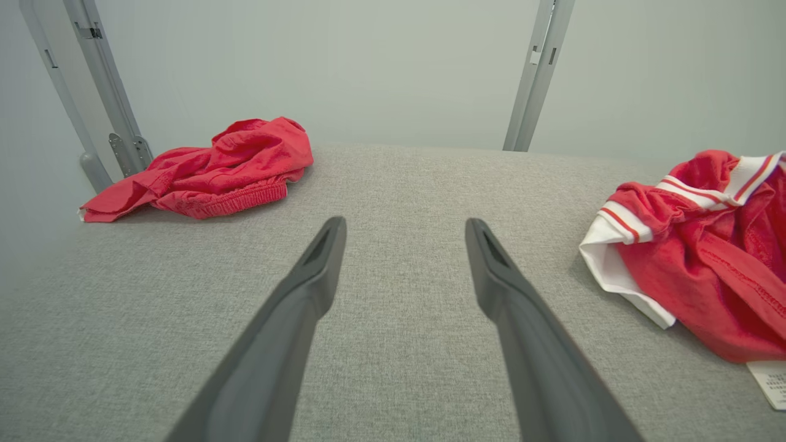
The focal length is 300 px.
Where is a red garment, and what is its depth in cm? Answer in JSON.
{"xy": [203, 183], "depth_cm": 28.0}
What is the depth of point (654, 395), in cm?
17.8
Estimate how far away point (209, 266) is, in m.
0.240
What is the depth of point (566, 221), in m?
0.308
